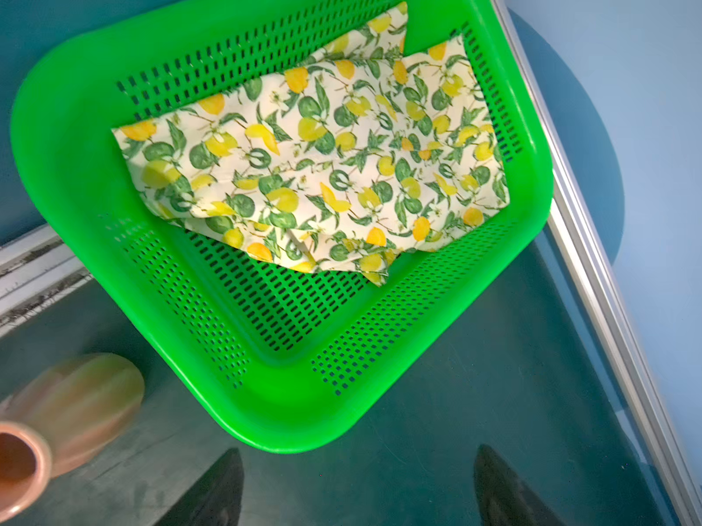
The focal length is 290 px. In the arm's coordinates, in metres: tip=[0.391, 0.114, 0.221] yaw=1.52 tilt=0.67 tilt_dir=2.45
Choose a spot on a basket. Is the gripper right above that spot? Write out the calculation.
Basket: at (286, 347)
Going straight down, the gripper lands at: (269, 342)
Error right in the image ~ 0.017 m
Error up in the image ~ -0.007 m
Image right, in the arm's axes = (cos(yaw), sin(yaw)) = (cos(1.52), sin(1.52)) = (0.051, 0.999)
Image up, in the arm's axes = (-sin(yaw), cos(yaw)) = (-0.999, 0.051)
Move = error right * image right + error up * image up = 0.017 * (0.051, 0.999) + (-0.007) * (-0.999, 0.051) = (0.008, 0.017) m
Goal = tip + move = (0.391, 0.114) + (0.008, 0.017) = (0.399, 0.131) m
Length of the move = sqrt(0.008**2 + 0.017**2) = 0.019 m
Lined up (within 0.02 m)? 0.019 < 0.02, so yes
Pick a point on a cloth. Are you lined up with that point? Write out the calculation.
Cloth: at (336, 165)
Going straight down, the gripper lands at: (269, 342)
Error right in the image ~ 0.049 m
Error up in the image ~ 0.149 m
Image right, in the arm's axes = (cos(yaw), sin(yaw)) = (cos(1.52), sin(1.52)) = (0.051, 0.999)
Image up, in the arm's axes = (-sin(yaw), cos(yaw)) = (-0.999, 0.051)
Move = error right * image right + error up * image up = 0.049 * (0.051, 0.999) + 0.149 * (-0.999, 0.051) = (-0.146, 0.057) m
Goal = tip + move = (0.391, 0.114) + (-0.146, 0.057) = (0.245, 0.171) m
Length of the move = sqrt((-0.146)**2 + 0.057**2) = 0.157 m
Lined up (within 0.02 m)? 0.157 >= 0.02, so no
